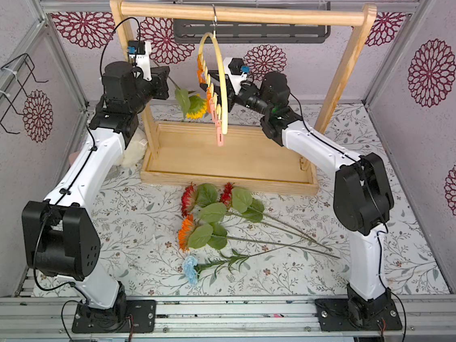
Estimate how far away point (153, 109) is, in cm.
122.6
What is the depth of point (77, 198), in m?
0.467
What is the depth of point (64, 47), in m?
1.072
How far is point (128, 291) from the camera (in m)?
0.799
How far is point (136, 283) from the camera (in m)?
0.810
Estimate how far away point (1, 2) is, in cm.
79.0
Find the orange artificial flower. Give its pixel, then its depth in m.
(191, 234), 0.821 m
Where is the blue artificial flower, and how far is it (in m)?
(191, 268), 0.787 m
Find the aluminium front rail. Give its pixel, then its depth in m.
(424, 315), 0.775 m
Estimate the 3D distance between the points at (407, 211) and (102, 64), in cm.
115.1
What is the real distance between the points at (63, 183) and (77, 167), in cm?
3.5
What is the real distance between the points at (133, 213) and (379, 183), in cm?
69.3
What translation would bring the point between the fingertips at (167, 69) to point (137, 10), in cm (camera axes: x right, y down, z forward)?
-3.8, -9.0, -16.9
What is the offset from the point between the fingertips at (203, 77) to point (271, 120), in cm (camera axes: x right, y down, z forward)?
16.5, 11.6, -8.0
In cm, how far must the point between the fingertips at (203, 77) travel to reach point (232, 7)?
22.0
